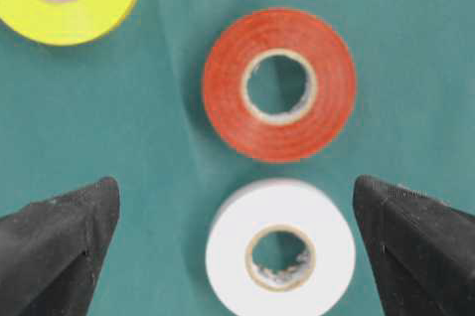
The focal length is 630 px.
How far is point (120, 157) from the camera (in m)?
0.33
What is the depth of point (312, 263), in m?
0.33
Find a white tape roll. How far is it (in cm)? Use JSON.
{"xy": [286, 298], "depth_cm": 33.1}
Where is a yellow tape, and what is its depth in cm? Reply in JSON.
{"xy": [48, 19], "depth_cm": 29.8}
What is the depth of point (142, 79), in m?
0.32
